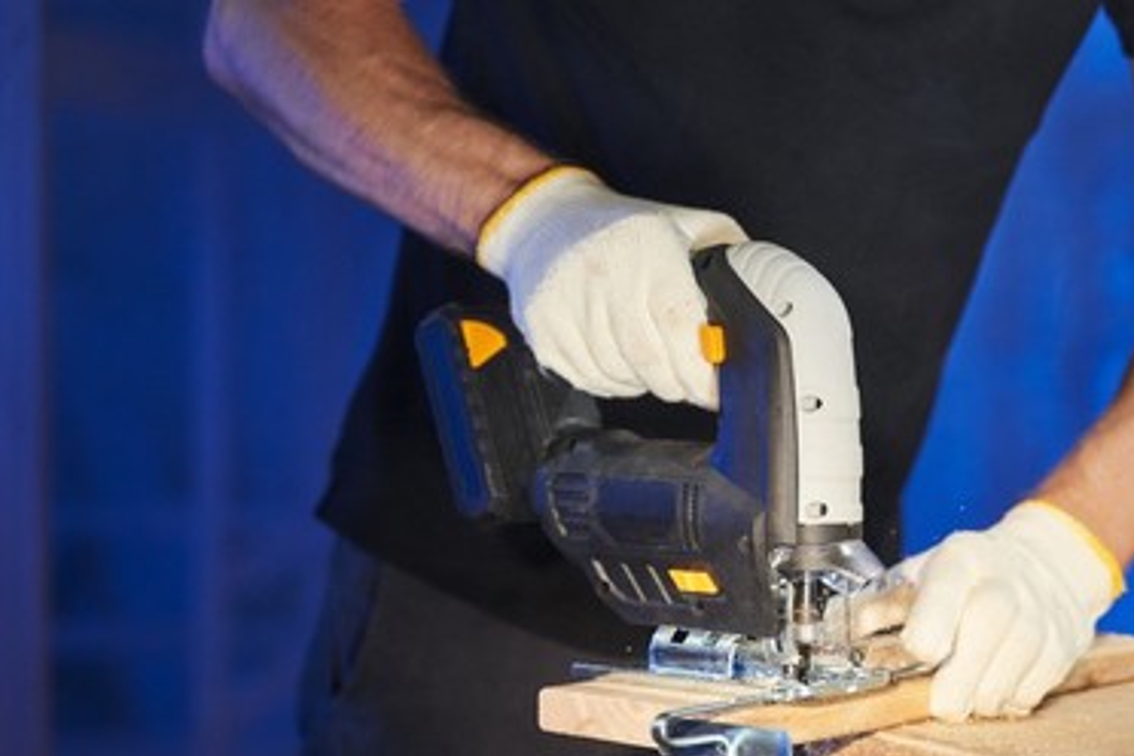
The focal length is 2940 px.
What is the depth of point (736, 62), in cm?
158.0
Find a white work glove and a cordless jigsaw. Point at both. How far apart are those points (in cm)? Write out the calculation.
White work glove: at (605, 285), depth ~ 130.7 cm
Cordless jigsaw: at (693, 504), depth ~ 129.4 cm
Offset in the image plane ~ 10.5 cm
Depth offset = 130.7 - 129.4 = 1.3 cm
Straight-line distance = sqrt(offset in the image plane**2 + depth offset**2) = sqrt(10.5**2 + 1.3**2) = 10.6 cm
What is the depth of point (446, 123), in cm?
143.6
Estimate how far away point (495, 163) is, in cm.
141.5
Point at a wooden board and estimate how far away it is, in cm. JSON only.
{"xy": [803, 720], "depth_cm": 124.8}
